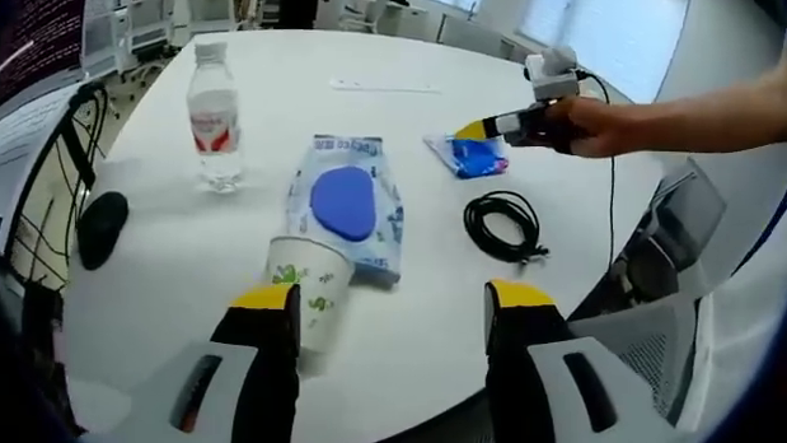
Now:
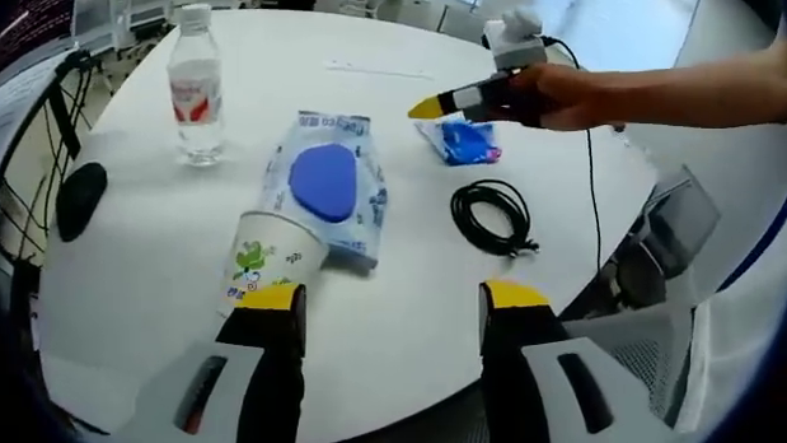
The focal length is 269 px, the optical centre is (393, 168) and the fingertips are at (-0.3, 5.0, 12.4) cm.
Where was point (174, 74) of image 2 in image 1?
[194, 106]
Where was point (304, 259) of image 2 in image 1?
[336, 278]
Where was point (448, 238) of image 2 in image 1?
[462, 249]
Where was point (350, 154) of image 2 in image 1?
[366, 175]
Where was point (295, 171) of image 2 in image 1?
[315, 194]
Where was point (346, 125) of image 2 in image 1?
[360, 146]
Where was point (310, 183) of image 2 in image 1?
[332, 205]
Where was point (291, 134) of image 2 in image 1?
[308, 158]
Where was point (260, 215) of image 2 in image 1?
[289, 240]
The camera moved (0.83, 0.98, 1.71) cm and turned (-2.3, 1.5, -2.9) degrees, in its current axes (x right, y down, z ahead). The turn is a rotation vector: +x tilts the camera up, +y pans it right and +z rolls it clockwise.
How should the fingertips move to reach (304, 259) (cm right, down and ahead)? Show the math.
In image 1: (336, 278)
Lens distortion: too large to triangulate
Depth ≈ 16.7 cm
Right of the camera ≈ -6.0 cm
Down from the camera ≈ 6.1 cm
Offset = (right, down, depth) - fingertips = (-6.0, 6.1, 16.7) - (-0.3, 5.0, 12.4) = (-5.7, 1.1, 4.3) cm
Between the fingers? no
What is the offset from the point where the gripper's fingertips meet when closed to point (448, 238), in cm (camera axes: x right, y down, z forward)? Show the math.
In image 1: (462, 249)
Lens distortion: small
Corrected for the turn = (462, 249) rotated by (2.3, -1.5, 2.9) degrees = (450, 240)
Disparity in x = 450 - 448 = 2 px, too small to triangulate
Depth ≈ 28.1 cm
Right of the camera ≈ 6.0 cm
Down from the camera ≈ 7.6 cm
Offset = (right, down, depth) - fingertips = (6.0, 7.6, 28.1) - (-0.3, 5.0, 12.4) = (6.3, 2.6, 15.7) cm
Between the fingers? no
